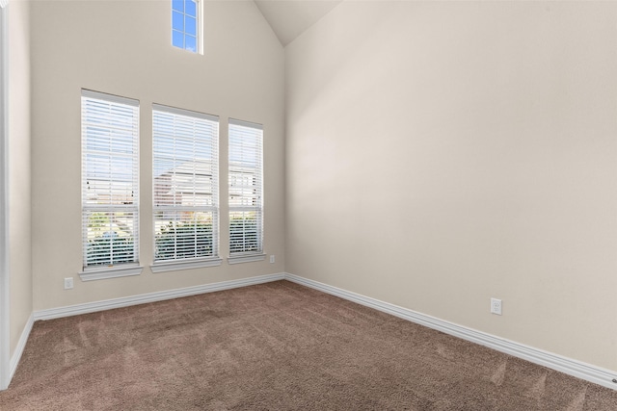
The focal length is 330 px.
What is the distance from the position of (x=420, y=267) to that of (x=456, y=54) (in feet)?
6.60

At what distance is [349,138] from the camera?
13.1 feet

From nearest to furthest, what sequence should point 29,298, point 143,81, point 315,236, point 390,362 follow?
point 390,362 < point 29,298 < point 143,81 < point 315,236

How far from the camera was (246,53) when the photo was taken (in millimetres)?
4691

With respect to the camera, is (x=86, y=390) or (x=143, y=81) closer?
(x=86, y=390)

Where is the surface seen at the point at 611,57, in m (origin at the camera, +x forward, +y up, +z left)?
(2.12, 0.96, -1.97)

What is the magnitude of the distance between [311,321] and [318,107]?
278 cm

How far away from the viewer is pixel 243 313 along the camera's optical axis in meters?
3.53

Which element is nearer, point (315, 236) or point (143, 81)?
point (143, 81)

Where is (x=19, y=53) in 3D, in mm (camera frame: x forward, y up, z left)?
(2635, 1231, 2334)

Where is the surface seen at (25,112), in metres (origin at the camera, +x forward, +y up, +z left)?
(2.88, 0.82, 2.50)

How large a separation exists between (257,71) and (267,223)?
2266 mm

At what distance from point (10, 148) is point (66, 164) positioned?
1.28m

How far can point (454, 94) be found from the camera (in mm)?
2947

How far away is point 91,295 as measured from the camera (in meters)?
3.57

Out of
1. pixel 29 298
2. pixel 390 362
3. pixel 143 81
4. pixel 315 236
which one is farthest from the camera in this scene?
pixel 315 236

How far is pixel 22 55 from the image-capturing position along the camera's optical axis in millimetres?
2764

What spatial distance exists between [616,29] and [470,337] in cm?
246

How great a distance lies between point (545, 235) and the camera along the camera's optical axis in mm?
2402

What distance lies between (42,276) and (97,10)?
9.52 ft

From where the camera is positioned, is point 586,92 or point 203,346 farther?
point 203,346

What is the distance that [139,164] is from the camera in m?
3.85

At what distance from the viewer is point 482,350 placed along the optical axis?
2.63 metres
